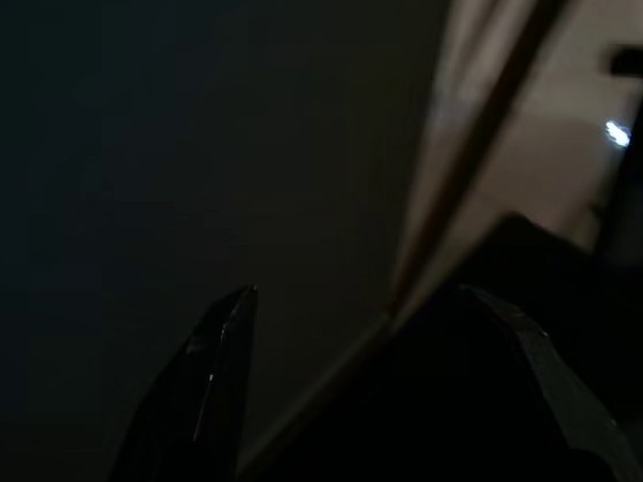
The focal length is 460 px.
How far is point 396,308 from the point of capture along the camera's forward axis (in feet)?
2.943

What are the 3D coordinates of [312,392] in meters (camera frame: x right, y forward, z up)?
(-0.016, 0.806, -0.266)

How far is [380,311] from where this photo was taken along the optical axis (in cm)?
84.8

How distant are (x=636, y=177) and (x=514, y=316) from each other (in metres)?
0.103

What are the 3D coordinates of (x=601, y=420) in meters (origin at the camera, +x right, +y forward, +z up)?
(0.042, 0.068, -0.027)

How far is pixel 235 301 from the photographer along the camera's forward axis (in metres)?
0.097

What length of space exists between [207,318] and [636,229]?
0.152 metres

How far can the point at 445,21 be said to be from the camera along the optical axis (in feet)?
1.645

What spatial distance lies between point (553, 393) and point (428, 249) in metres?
0.799

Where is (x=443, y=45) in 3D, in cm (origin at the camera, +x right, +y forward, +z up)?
(13.9, 53.0, 22.3)

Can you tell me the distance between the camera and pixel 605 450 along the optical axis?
0.064 metres

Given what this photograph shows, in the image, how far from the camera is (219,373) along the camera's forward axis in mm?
79

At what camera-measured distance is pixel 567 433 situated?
0.066m

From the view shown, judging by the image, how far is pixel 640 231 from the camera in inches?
6.43

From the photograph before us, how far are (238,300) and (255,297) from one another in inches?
0.44

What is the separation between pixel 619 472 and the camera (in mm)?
62

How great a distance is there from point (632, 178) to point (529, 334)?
10.6cm
